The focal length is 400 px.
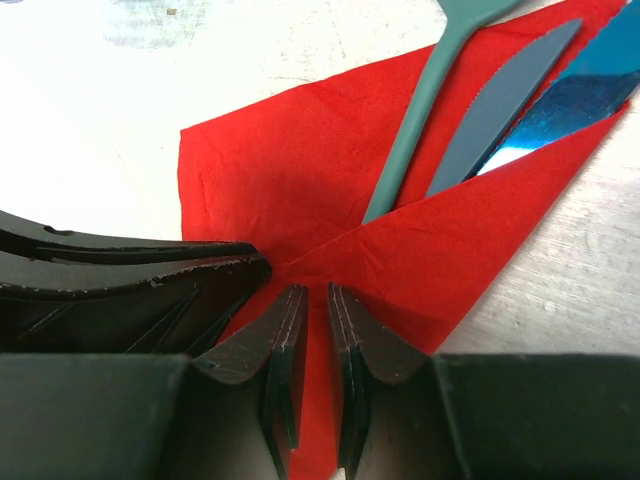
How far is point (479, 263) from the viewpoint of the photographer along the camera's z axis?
120 mm

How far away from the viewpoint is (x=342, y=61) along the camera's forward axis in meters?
0.153

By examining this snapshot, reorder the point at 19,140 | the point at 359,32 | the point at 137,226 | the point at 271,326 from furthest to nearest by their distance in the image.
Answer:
the point at 19,140 > the point at 137,226 > the point at 359,32 > the point at 271,326

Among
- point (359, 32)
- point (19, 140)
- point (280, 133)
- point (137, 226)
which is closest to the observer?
point (359, 32)

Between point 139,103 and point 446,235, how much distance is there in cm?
22.0

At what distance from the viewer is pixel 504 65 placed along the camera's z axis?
114mm

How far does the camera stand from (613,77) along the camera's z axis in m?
0.099

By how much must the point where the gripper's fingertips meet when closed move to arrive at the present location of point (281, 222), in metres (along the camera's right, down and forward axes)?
(-0.013, -0.026, 0.023)

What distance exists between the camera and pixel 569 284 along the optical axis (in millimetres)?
110

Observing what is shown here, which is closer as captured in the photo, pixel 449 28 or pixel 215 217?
pixel 449 28

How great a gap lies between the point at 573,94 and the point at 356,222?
0.077 meters

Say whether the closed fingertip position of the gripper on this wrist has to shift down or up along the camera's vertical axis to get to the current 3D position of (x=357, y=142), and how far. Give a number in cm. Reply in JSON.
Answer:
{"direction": "up", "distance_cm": 5.5}

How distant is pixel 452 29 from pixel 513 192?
0.054 m

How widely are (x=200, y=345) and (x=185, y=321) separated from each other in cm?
1.6

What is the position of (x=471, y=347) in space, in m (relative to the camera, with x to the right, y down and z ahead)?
(0.050, 0.036, 0.128)

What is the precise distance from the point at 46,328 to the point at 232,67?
0.142 meters

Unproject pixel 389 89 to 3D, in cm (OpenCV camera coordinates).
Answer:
(2.5, -5.3, 13.9)

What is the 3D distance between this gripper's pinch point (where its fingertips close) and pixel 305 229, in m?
0.027

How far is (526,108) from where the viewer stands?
0.370 feet

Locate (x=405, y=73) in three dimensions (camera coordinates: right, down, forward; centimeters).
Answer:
(3.0, -5.7, 13.5)

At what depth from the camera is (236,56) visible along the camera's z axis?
192mm

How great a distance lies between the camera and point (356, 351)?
3.25 inches

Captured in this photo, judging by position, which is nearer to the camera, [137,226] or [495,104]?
[495,104]

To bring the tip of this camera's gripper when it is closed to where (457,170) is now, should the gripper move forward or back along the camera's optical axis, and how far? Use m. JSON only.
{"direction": "back", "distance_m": 0.027}

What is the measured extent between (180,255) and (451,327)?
0.341 ft

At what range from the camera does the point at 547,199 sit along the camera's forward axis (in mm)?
109
